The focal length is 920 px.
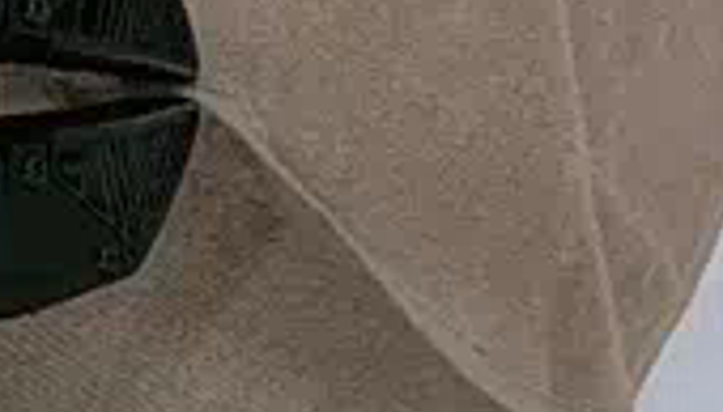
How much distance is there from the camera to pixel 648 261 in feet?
1.167

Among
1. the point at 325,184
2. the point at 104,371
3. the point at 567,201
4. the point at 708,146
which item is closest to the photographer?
the point at 104,371

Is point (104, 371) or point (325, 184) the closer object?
point (104, 371)

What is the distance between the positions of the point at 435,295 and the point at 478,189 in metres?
0.037

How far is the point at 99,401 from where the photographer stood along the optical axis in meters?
0.241

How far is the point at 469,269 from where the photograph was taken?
30.0 centimetres

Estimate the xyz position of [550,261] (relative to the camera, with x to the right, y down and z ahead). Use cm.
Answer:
(6.6, 1.9, 31.7)

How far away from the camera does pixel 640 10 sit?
350 millimetres

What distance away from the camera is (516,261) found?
0.310 m

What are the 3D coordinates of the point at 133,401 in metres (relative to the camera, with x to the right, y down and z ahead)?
(-0.055, 0.047, 0.245)

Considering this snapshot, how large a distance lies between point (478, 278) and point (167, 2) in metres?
0.153

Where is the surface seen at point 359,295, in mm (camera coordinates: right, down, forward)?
(0, 26, 279)

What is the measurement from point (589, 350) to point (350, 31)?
14.3 centimetres

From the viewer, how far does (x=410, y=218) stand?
0.941 feet

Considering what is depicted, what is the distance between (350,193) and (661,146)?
0.150 metres

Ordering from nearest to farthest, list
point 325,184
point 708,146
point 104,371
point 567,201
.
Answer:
point 104,371 → point 325,184 → point 567,201 → point 708,146

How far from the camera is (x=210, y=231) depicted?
253mm

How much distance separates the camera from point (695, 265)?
0.375 meters

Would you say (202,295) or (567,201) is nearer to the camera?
(202,295)

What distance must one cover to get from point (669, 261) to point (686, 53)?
8.7 cm

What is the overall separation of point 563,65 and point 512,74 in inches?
0.91

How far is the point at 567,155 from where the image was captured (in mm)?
317
